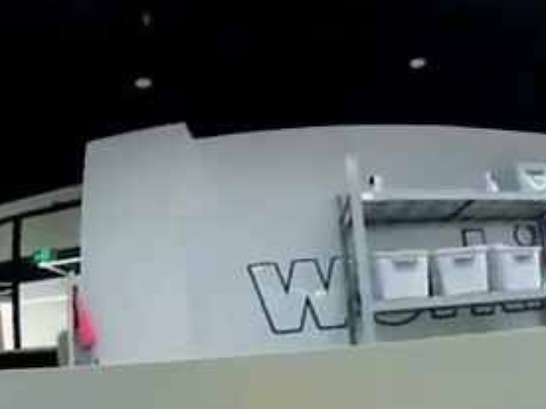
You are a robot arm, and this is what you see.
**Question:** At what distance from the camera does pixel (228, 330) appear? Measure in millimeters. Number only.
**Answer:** 2511

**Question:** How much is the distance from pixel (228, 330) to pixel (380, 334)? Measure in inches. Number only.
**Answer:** 37.9

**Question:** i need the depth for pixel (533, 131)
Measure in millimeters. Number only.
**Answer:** 2910

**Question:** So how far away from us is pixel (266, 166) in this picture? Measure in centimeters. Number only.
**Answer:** 287.4

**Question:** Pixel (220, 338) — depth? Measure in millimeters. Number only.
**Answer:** 2492

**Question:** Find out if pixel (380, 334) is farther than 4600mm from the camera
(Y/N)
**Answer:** N.

